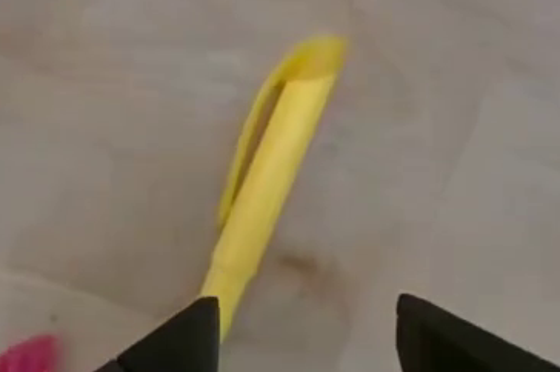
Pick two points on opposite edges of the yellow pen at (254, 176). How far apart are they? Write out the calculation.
True span ≈ 1.6 cm
Endpoints: (231, 167), (288, 190)
Apparent span = √((288 - 231)² + (190 - 167)²) = 61 px
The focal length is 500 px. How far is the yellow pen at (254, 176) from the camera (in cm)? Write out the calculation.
Distance from the camera = focal length × true span / apparent span = 500 × 1.6 / 61 = 13.1 cm
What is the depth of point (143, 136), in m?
0.124
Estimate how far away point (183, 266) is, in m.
0.128
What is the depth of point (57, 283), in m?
0.123
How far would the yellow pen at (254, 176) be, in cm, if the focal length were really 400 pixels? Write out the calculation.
Distance from the camera = focal length × true span / apparent span = 400 × 1.6 / 61 = 10.5 cm
